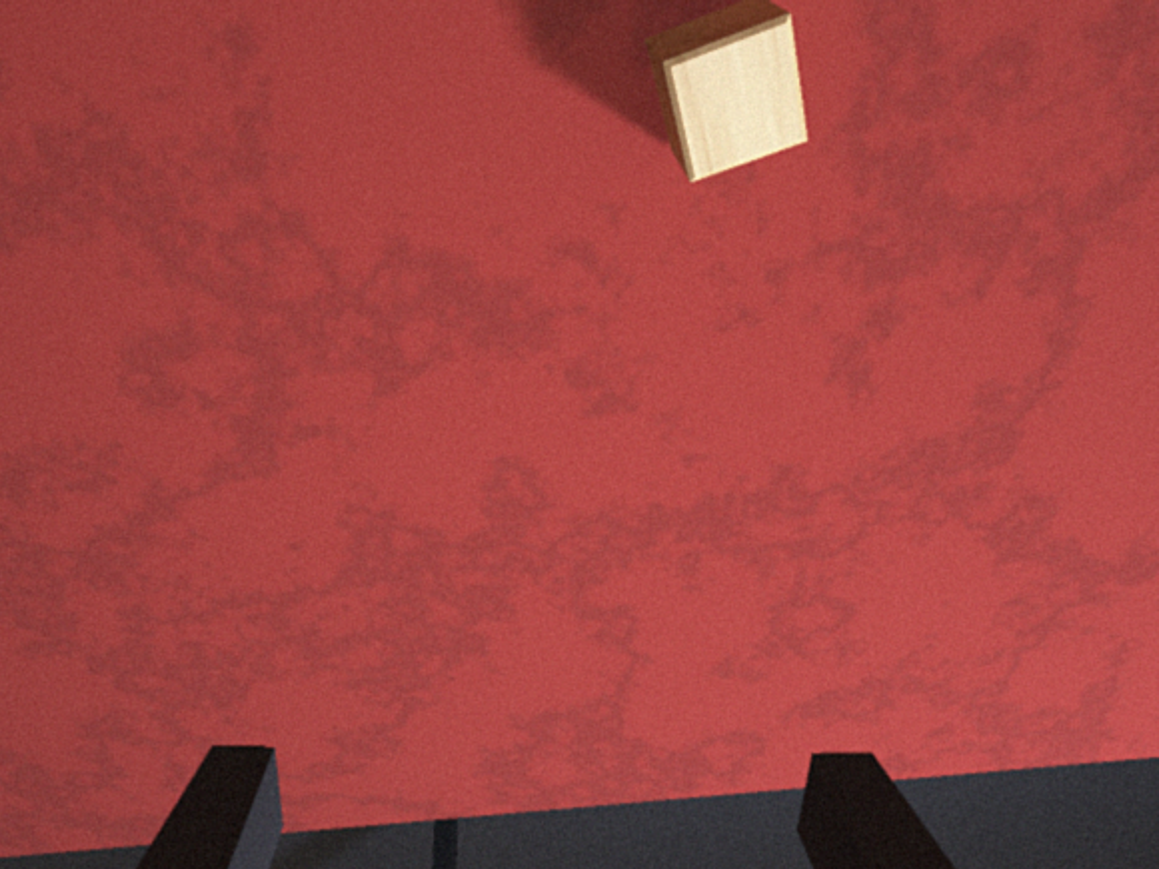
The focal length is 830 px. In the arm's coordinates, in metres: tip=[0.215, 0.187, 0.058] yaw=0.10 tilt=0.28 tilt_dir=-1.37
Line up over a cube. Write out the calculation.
Cube: pixel (728, 86)
Going straight down, the gripper lands at: (516, 365)
Error right in the picture ≈ 0.036 m
Error up in the picture ≈ 0.071 m
Picture right, in the arm's axes = (cos(yaw), sin(yaw)) = (cos(0.10), sin(0.10)) = (0.995, 0.100)
Picture up, in the arm's axes = (-sin(yaw), cos(yaw)) = (-0.100, 0.995)
Move = error right × picture right + error up × picture up = 0.036 × (0.995, 0.100) + 0.071 × (-0.100, 0.995) = (0.029, 0.074) m
Target = tip + move = (0.215, 0.187) + (0.029, 0.074) = (0.244, 0.261) m
Length of the move = √(0.029² + 0.074²) = 0.079 m
Lined up already (within 0.02 m)? 0.079 ≥ 0.02, so no
